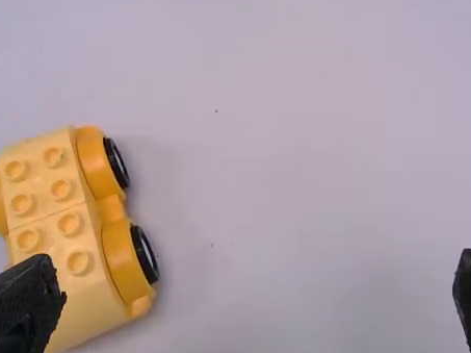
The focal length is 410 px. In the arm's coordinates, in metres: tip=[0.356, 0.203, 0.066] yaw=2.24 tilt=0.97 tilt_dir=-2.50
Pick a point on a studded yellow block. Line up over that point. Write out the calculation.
Studded yellow block: pixel (52, 194)
Where the gripper would land: (249, 314)
Error right in the image: about -0.081 m
Error up in the image: about 0.041 m
Image right, in the arm's axes = (cos(yaw), sin(yaw)) = (cos(2.24), sin(2.24)) = (-0.620, 0.784)
Image up, in the arm's axes = (-sin(yaw), cos(yaw)) = (-0.784, -0.620)
Move = error right * image right + error up * image up = -0.081 * (-0.620, 0.784) + 0.041 * (-0.784, -0.620) = (0.018, -0.089) m
Goal = tip + move = (0.356, 0.203) + (0.018, -0.089) = (0.374, 0.114) m
Distance to move = sqrt(0.018^2 + (-0.089)^2) = 0.091 m
Lined up to begin with (within 0.02 m)? 0.091 >= 0.02, so no
